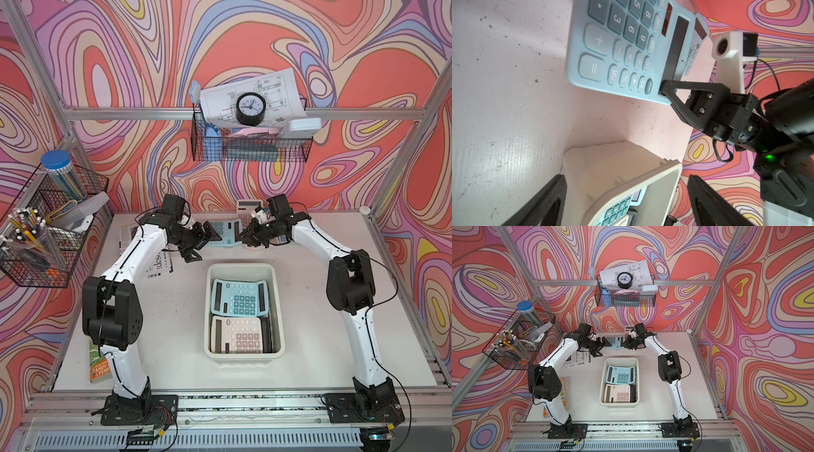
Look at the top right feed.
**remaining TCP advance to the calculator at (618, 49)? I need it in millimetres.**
67 mm

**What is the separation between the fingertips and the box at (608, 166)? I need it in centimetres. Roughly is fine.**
11 cm

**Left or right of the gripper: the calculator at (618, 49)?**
left

